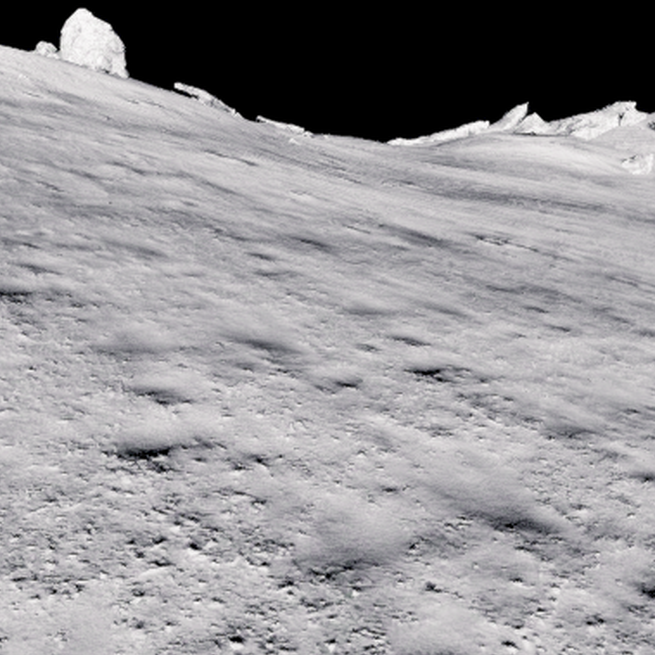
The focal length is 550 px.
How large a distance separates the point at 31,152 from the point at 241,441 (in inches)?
560

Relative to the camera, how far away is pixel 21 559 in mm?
4108

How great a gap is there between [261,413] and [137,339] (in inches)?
88.6

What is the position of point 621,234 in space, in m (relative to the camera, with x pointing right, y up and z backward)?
(13.02, 4.11, -23.25)

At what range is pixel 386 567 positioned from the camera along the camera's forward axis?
4408 mm

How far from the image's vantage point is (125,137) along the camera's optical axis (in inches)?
887

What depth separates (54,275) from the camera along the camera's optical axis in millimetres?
9082

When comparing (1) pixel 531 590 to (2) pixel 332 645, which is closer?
(2) pixel 332 645

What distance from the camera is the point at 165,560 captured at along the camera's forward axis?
13.9 feet

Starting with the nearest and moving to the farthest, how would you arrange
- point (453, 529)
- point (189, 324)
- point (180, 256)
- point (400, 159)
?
point (453, 529) → point (189, 324) → point (180, 256) → point (400, 159)

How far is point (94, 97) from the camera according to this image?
28.8 meters

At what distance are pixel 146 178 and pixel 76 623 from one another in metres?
14.4

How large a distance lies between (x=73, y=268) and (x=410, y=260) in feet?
23.9

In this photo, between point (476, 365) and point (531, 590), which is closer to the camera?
point (531, 590)

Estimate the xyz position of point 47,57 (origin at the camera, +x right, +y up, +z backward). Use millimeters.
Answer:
(-14978, 14603, -33448)

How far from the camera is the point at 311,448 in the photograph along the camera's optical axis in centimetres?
585

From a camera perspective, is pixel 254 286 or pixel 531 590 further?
pixel 254 286

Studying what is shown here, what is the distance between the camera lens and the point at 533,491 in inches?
222

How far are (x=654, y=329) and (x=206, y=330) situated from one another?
9.57 metres

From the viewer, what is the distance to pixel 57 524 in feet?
14.6

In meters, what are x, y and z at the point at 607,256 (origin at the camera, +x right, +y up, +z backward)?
(9.56, 2.40, -17.92)

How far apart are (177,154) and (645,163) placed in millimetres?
64289

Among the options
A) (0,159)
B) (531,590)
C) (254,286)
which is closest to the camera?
(531,590)
